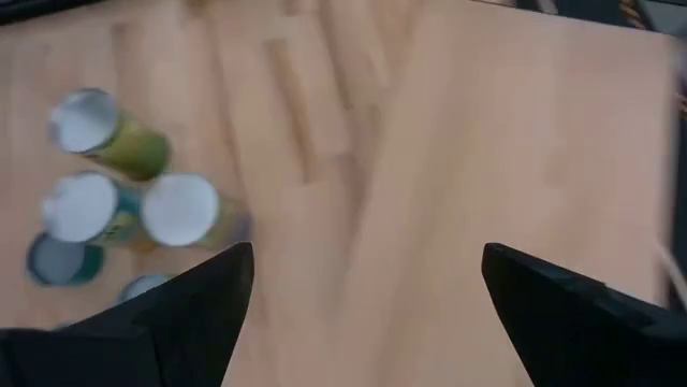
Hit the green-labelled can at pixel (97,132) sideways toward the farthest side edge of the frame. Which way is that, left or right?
Right.
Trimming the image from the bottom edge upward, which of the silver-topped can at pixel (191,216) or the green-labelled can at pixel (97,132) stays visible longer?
The green-labelled can.
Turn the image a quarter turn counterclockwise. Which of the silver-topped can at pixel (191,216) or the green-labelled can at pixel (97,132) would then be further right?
The silver-topped can.
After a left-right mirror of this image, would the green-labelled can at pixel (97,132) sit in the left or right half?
Right.
